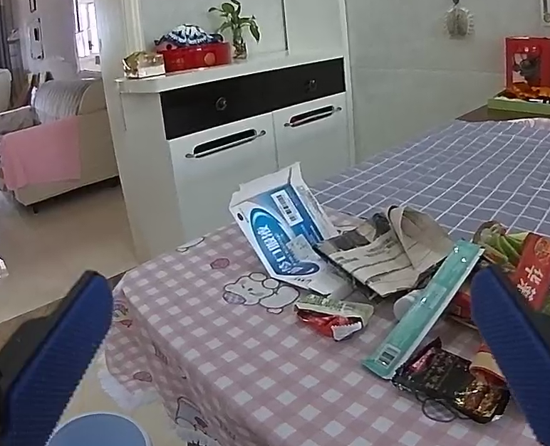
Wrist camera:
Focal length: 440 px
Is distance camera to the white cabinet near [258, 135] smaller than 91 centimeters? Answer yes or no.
No

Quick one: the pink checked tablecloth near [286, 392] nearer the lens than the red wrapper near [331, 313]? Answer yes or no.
Yes

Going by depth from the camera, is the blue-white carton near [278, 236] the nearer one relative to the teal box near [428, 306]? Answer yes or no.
No

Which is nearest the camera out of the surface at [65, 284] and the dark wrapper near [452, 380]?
The dark wrapper near [452, 380]

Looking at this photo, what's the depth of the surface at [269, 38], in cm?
185.8 centimeters

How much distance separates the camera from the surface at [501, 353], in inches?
3.8 inches

